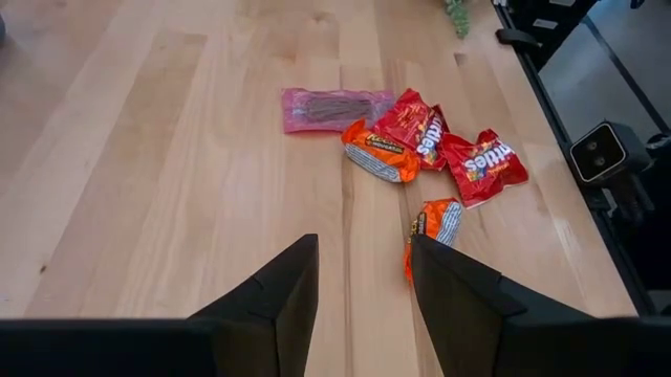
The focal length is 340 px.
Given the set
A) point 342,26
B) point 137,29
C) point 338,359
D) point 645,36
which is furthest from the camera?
point 645,36

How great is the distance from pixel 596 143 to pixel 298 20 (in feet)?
1.10

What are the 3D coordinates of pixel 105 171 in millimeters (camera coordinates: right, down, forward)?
(-173, -16, 249)

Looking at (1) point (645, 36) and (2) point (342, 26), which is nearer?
(2) point (342, 26)

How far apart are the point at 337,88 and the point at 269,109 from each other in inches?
2.92

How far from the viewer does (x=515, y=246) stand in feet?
0.90

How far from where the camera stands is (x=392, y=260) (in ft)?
0.82

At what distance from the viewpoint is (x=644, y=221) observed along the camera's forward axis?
0.28 m

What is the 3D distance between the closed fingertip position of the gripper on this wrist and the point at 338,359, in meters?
0.13

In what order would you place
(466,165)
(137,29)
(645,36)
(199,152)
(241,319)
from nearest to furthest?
(241,319) < (199,152) < (466,165) < (137,29) < (645,36)

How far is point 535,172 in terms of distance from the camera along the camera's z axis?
32.5 cm

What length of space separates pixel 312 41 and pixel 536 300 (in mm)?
371

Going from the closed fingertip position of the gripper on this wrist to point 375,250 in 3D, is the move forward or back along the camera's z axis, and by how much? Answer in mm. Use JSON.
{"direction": "forward", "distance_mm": 142}

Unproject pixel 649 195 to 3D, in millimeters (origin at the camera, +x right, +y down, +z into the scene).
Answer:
(268, 2, 290)

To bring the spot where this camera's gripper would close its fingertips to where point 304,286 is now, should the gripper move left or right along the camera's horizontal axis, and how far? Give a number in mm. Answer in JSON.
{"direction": "left", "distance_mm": 18}

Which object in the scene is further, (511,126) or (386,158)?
(511,126)

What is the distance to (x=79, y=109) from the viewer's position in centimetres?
27.6

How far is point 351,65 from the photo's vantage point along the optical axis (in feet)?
1.20

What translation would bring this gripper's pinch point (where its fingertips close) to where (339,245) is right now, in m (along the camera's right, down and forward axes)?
(-0.010, 0.020, 0.140)

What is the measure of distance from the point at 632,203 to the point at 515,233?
108 millimetres

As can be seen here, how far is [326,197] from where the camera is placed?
270 millimetres

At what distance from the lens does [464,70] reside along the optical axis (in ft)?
1.30

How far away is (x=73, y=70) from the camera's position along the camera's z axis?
0.30m

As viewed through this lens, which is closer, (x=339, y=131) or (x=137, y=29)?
(x=339, y=131)

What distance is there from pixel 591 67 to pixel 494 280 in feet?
8.94

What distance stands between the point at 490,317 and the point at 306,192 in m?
0.21

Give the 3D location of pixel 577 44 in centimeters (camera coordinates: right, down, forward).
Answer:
(162.8, -101.1, 229.1)
